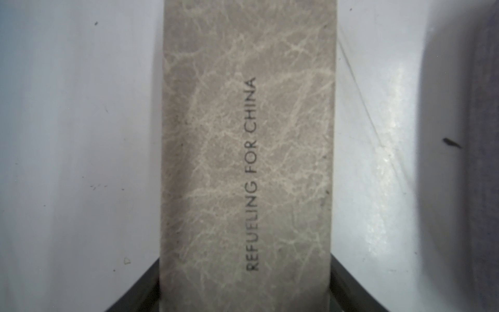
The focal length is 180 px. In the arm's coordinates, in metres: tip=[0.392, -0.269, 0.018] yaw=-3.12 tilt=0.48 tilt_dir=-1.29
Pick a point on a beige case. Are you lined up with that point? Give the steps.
Beige case: at (250, 53)
Where the gripper would land: (248, 245)
Error right in the image ≈ 0.005 m
Error up in the image ≈ 0.083 m
Image right, in the arm's axes = (cos(yaw), sin(yaw)) = (cos(-3.12), sin(-3.12)) = (-1.000, -0.022)
Image up, in the arm's axes = (-sin(yaw), cos(yaw)) = (0.022, -1.000)
Move = error right × image right + error up × image up = 0.005 × (-1.000, -0.022) + 0.083 × (0.022, -1.000) = (-0.003, -0.083) m
Target = tip + move = (0.392, -0.269) + (-0.003, -0.083) = (0.389, -0.352) m
Length of the move = √((-0.003)² + (-0.083)²) = 0.083 m
Lined up (within 0.02 m)? 0.083 ≥ 0.02, so no
